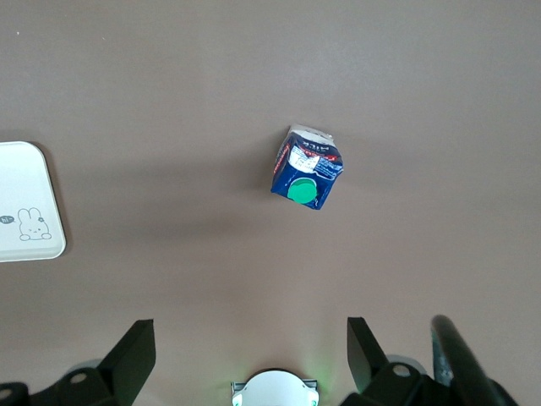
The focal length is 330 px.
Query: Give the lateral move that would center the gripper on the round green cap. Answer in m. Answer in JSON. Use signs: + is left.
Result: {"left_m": -0.049}
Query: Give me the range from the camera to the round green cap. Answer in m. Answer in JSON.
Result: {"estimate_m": 0.385}
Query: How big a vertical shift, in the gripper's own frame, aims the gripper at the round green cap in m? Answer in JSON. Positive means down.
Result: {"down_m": -0.050}
